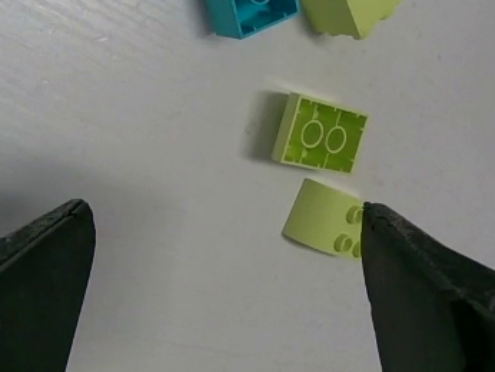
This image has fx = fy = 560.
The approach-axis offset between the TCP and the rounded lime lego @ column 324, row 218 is 7 cm.
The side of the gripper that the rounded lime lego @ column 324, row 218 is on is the right.
